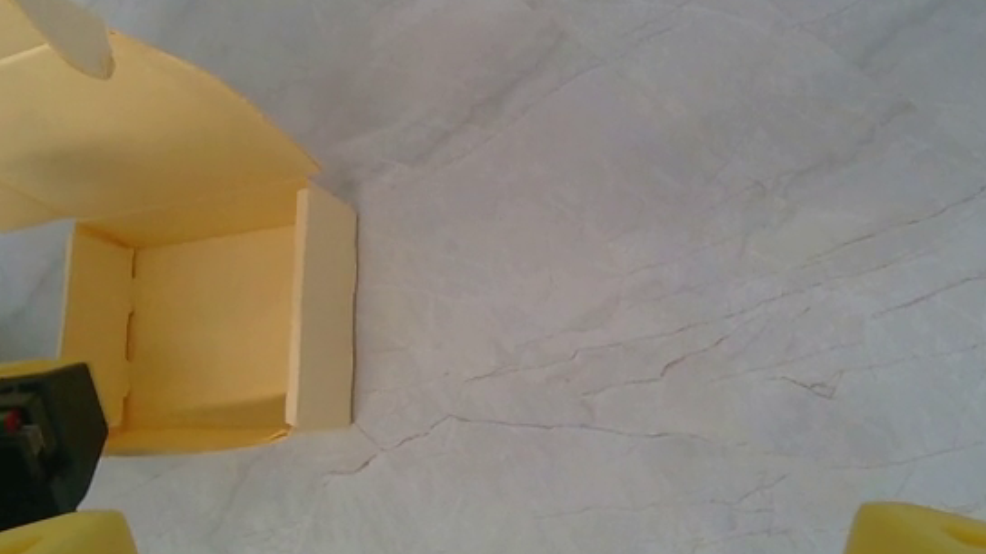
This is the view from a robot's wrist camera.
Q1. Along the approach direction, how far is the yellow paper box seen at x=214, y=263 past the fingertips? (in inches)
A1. 10.5

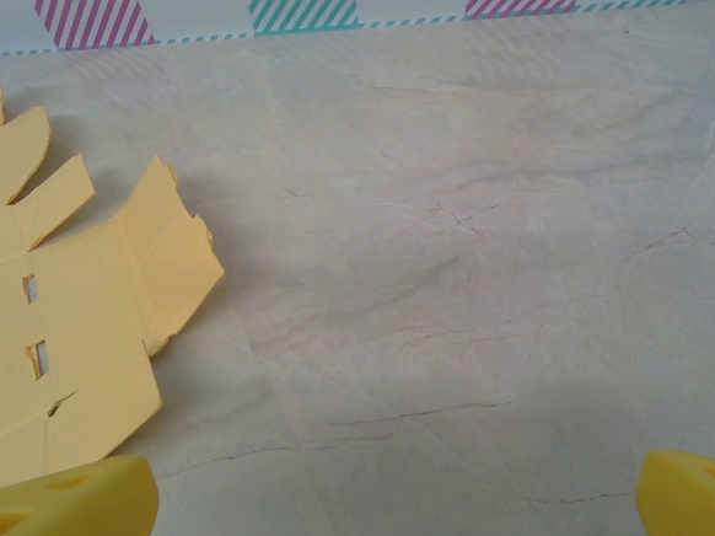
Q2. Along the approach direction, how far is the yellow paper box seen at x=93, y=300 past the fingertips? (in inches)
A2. 4.8

